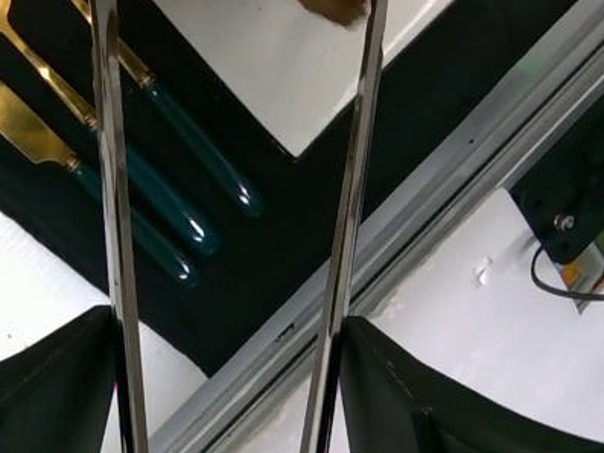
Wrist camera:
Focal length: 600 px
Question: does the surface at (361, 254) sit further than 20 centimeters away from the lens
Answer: yes

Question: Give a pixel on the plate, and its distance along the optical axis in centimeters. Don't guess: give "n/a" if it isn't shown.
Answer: (280, 69), 28 centimeters

